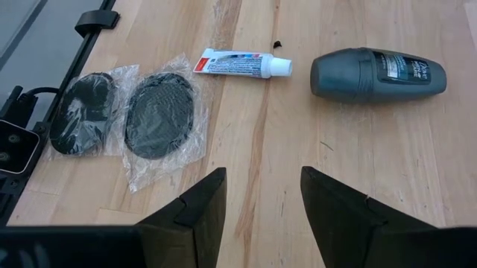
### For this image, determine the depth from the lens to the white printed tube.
0.236 metres

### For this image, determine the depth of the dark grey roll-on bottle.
0.189 metres

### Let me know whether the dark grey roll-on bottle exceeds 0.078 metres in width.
No

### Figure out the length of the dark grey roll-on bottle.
0.109 metres

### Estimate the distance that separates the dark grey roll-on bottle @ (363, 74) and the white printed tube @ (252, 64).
0.100 metres

